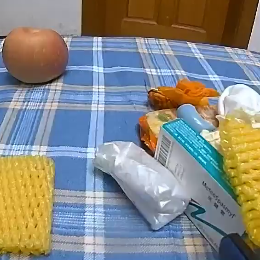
For the white plastic packet at (143, 183) and the apple at (35, 54), which is farther from the camera?
=> apple
Okay, and how long is the white plastic packet at (143, 183)? In cm, please. Just the number.
=> 7.2
Test: the white plastic packet at (143, 183) width greater than 6 cm? (Y/N)
=> N
Please report the distance between the lens and the teal-and-white box at (194, 171). In cm, please. Just the number.
=> 17.1
